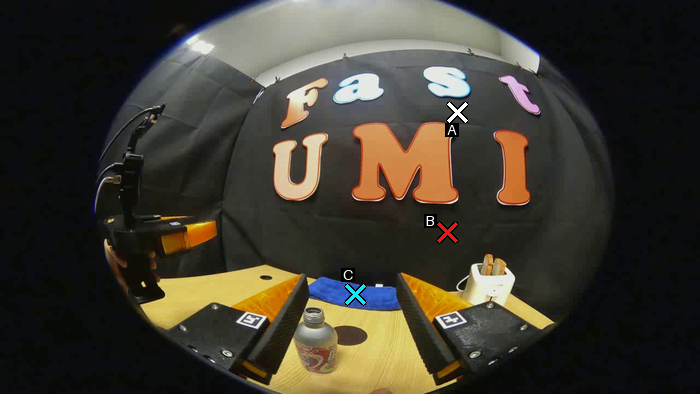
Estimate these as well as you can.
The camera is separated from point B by 517mm.
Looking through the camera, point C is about 510mm away.
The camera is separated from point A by 520mm.
